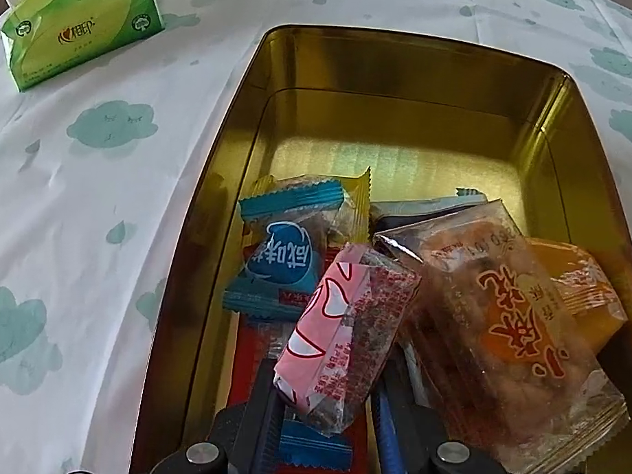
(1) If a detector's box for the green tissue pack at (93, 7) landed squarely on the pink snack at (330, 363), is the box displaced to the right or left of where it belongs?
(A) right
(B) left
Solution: (A) right
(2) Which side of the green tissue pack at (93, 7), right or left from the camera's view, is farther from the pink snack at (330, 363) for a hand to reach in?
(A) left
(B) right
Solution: (A) left
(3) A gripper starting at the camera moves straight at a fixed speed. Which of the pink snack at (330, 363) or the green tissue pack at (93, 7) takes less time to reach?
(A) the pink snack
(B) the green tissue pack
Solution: (A) the pink snack
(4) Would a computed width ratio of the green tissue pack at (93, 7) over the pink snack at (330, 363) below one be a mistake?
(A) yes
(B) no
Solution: (A) yes
